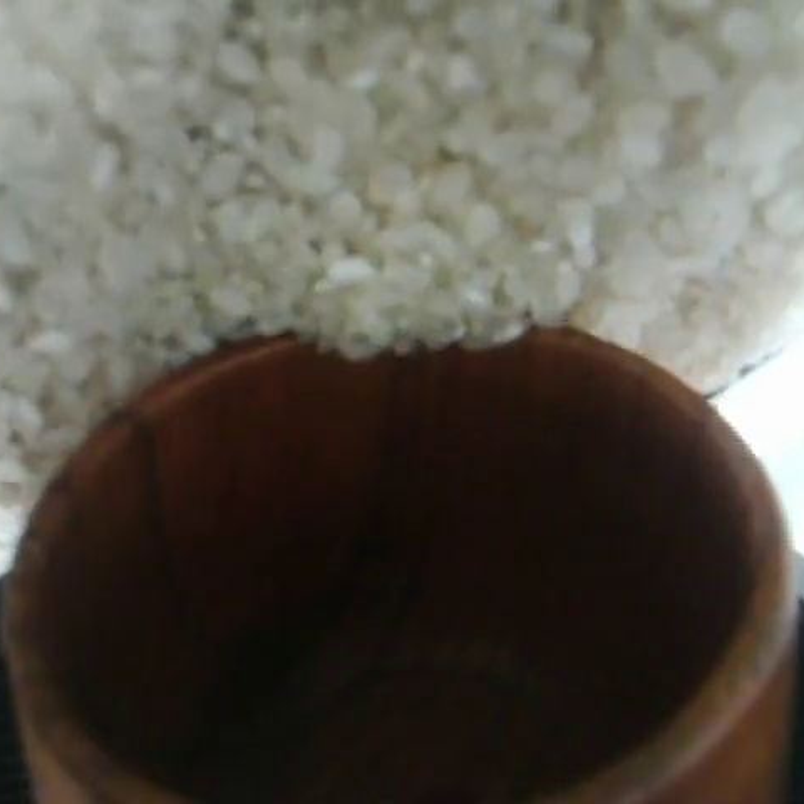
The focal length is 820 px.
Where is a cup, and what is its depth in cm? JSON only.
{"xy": [407, 572], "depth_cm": 11.1}
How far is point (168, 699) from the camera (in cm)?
9.6
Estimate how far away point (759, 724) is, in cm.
6.9
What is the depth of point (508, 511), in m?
0.106
